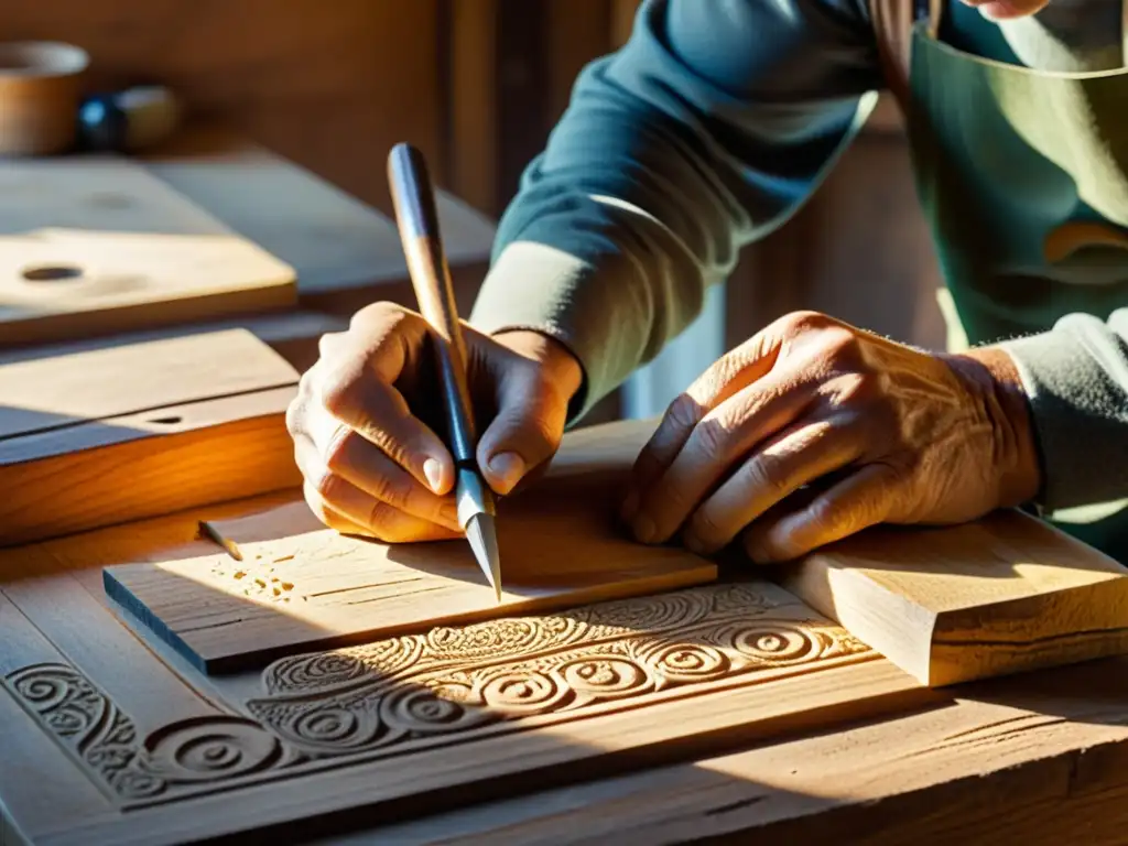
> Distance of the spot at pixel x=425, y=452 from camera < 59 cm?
no
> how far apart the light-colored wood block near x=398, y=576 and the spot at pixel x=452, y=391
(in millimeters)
My estimate is 82 mm.
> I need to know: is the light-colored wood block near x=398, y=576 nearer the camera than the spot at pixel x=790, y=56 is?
yes
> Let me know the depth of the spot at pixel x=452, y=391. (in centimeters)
Somewhere near 98.6 cm.
